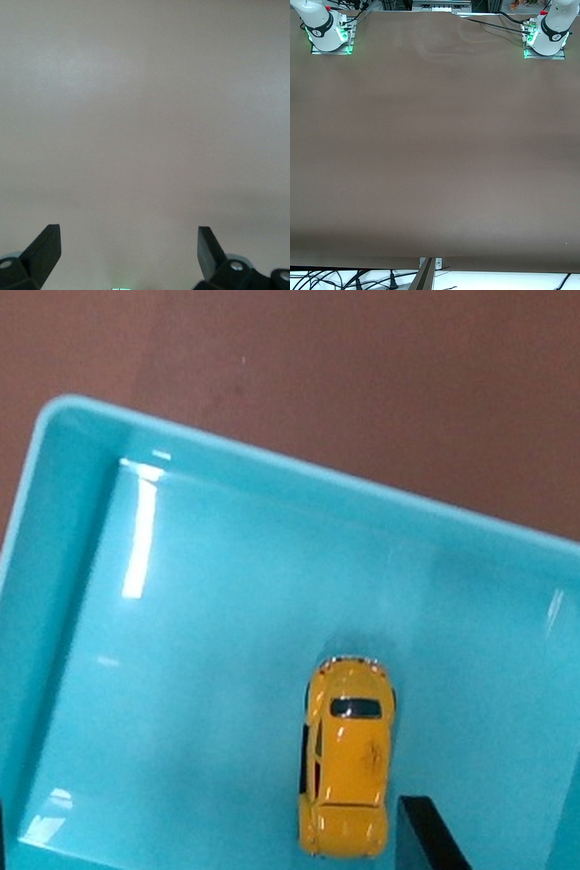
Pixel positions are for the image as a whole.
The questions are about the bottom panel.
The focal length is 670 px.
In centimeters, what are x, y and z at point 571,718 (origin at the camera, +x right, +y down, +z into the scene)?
(15.6, 7.7, 38.2)

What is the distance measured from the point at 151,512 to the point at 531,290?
0.24 meters

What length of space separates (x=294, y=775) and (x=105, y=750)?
10.4 cm

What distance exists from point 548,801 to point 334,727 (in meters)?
0.14

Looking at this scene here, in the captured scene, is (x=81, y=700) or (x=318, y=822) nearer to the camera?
(x=318, y=822)

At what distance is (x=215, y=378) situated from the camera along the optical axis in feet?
1.17

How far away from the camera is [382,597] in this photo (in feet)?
1.20

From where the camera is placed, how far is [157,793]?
36.3 centimetres

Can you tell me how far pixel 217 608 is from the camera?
0.36 meters

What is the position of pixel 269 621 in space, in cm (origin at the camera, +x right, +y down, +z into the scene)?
(-1.2, 2.2, 36.2)

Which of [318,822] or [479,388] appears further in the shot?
[479,388]

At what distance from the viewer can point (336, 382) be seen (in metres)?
0.36

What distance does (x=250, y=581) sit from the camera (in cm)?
36.0

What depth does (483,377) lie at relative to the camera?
370mm

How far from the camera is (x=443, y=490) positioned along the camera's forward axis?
1.215 ft

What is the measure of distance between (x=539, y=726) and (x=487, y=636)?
2.30 inches

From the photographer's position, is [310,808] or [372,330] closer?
[310,808]
